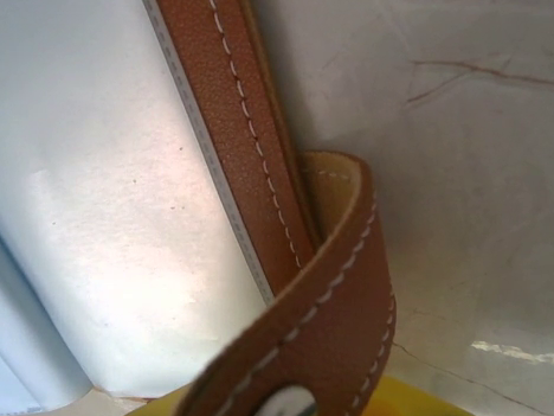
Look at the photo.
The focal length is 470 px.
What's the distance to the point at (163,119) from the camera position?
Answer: The camera is 6.9 centimeters from the point at (163,119).
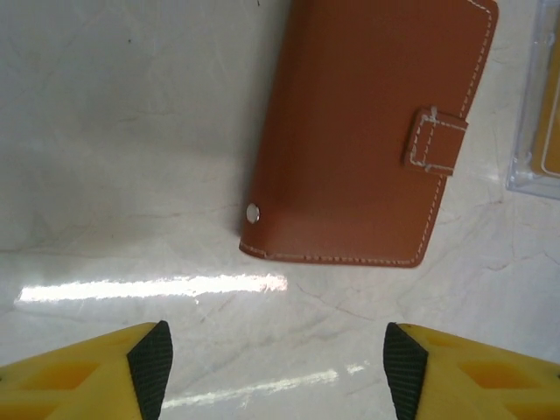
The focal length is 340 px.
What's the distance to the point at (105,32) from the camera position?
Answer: The camera is 9.6 centimeters from the point at (105,32).
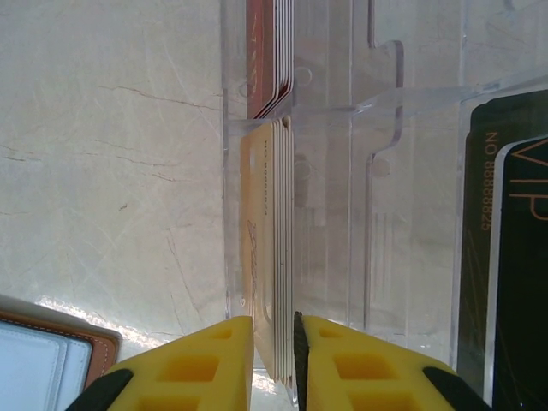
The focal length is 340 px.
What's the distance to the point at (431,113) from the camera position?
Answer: The camera is 15.6 centimeters from the point at (431,113).
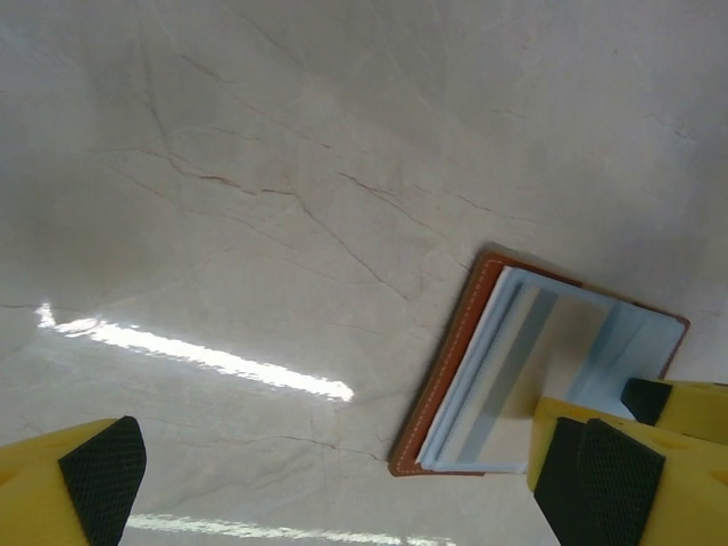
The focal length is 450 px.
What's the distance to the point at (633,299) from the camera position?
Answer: The camera is 22.1 centimeters from the point at (633,299).
